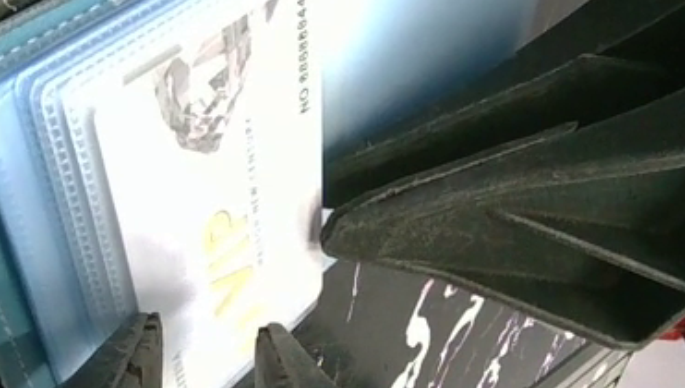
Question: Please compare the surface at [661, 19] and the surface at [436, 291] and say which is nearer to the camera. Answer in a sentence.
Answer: It's the surface at [661, 19].

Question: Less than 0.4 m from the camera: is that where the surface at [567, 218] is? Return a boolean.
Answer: True

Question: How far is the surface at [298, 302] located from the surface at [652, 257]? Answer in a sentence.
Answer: It's about 0.08 m.

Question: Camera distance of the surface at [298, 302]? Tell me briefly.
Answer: Roughly 0.19 m.

